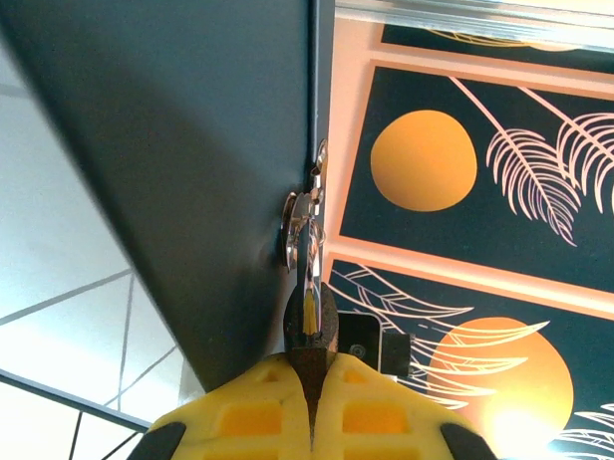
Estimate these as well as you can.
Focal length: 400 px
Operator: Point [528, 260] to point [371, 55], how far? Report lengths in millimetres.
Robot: about 441 millimetres
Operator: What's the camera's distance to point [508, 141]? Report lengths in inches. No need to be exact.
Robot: about 26 inches
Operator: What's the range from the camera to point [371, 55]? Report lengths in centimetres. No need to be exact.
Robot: about 70 centimetres
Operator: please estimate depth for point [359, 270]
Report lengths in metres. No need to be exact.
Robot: about 0.68 metres
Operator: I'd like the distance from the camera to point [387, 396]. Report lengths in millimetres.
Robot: about 73 millimetres
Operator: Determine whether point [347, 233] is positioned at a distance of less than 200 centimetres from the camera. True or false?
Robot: true
